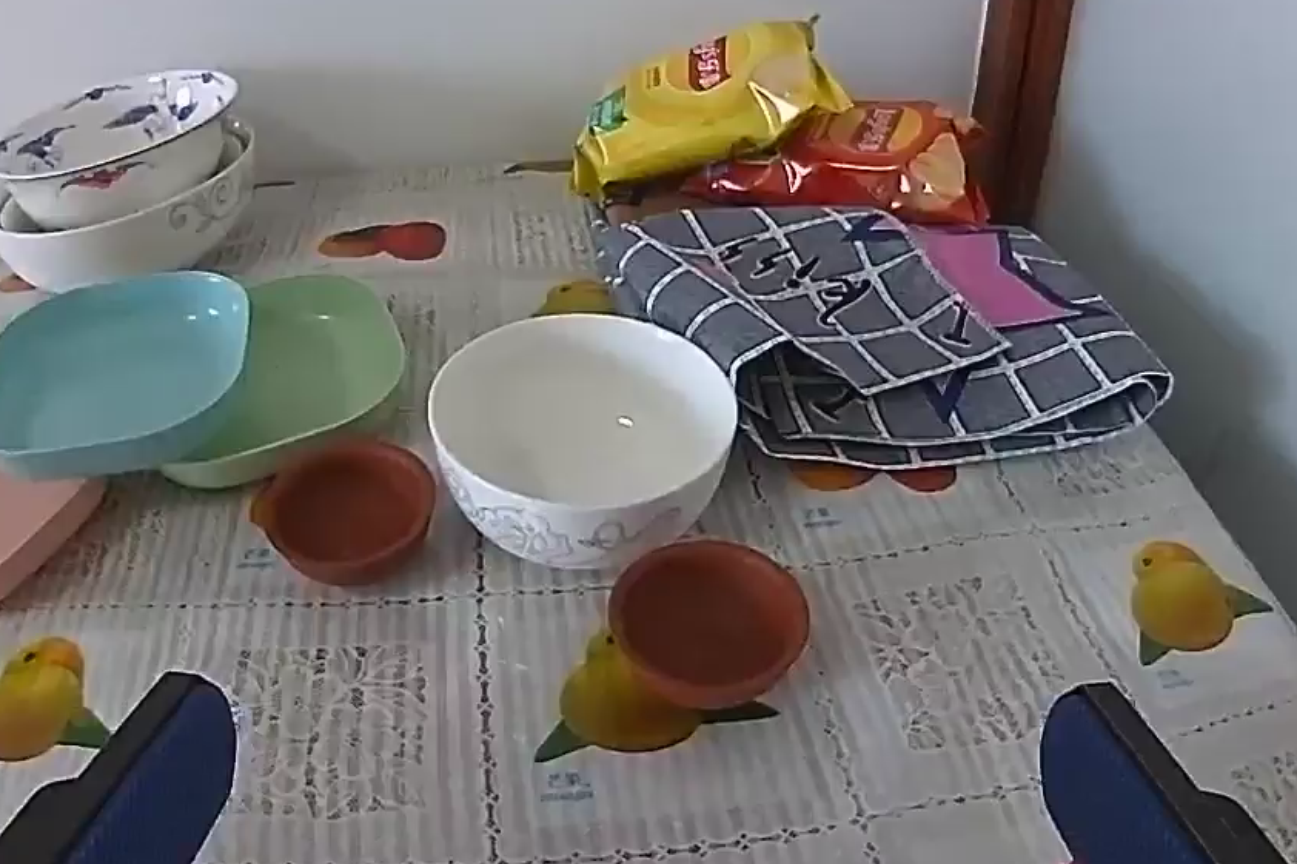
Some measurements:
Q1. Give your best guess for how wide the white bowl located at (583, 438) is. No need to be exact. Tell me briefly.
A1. 118 mm, roughly.

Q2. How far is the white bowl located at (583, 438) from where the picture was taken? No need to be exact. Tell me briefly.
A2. The depth is 416 mm.

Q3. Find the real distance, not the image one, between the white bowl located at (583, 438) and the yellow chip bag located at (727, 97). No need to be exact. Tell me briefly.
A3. 277 mm

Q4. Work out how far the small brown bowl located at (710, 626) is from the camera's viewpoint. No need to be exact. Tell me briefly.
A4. About 342 mm from the camera.

